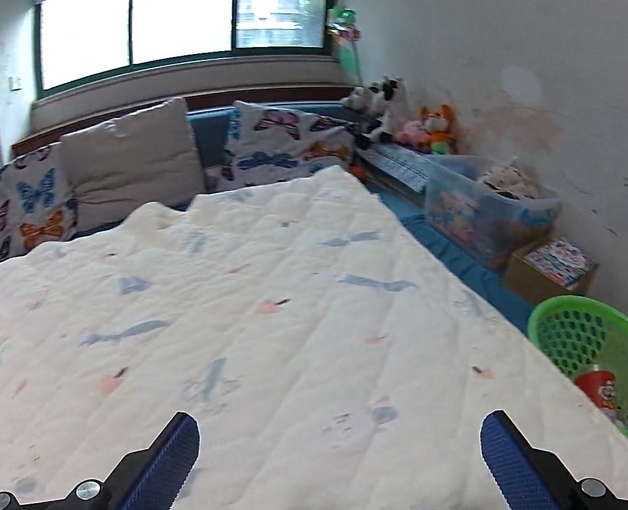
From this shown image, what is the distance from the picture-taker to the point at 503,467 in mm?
81

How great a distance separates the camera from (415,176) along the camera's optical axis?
1.39 metres

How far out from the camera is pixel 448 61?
135.8 centimetres

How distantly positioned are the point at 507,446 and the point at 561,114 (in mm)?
1246

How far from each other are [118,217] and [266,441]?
56.35 inches

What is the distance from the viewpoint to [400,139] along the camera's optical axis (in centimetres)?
155.5

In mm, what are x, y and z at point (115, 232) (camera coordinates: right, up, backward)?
(-331, 49, -533)

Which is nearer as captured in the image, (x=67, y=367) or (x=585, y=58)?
(x=67, y=367)

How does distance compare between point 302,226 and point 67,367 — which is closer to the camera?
point 67,367

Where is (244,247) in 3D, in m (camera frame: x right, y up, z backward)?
(-0.093, 0.011, -0.480)

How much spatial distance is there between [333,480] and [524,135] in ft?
4.25

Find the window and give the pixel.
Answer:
[182, 20]

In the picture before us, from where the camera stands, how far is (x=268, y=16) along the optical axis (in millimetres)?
2099

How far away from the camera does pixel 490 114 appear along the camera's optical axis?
1.22m

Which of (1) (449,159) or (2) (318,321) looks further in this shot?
(1) (449,159)

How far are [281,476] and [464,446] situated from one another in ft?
0.46

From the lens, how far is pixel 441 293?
0.40 meters

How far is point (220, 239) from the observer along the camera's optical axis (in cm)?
50.2
